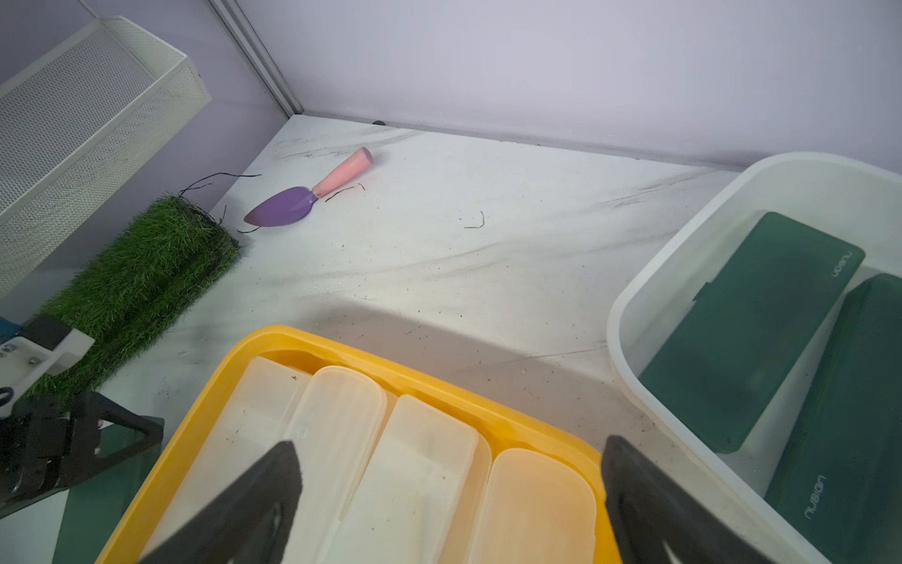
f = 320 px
In the camera image, does the pink handle fail to be on the gripper's left?
no
After a pan to centre the yellow tray located at column 286, row 345 that stops halfway, on which side of centre does the yellow tray located at column 286, row 345 remain, left or right?
left
